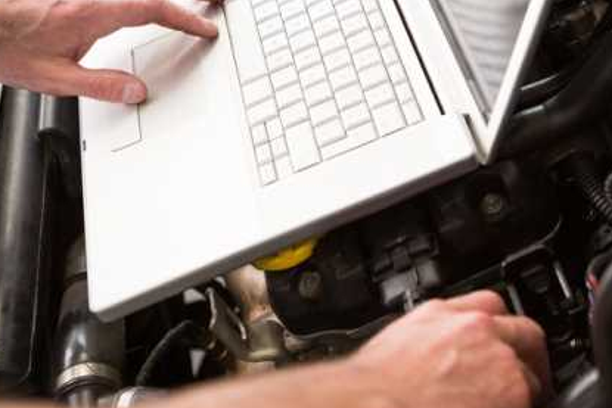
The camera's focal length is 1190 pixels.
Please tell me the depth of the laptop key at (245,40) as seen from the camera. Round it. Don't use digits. eighty-seven centimetres
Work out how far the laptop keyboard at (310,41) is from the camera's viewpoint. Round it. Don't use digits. eighty-four centimetres
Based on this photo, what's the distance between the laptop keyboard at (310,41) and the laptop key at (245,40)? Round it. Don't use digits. six centimetres
